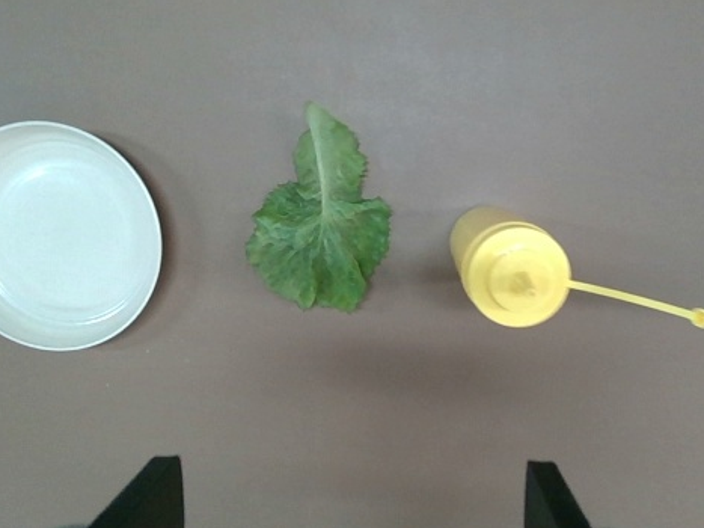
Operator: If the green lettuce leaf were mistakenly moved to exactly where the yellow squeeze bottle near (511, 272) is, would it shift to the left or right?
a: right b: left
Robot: a: right
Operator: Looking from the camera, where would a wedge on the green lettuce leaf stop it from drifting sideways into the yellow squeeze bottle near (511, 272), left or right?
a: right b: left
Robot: a: right
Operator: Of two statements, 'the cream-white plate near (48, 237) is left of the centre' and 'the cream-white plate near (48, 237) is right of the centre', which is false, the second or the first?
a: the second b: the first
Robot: a: the second
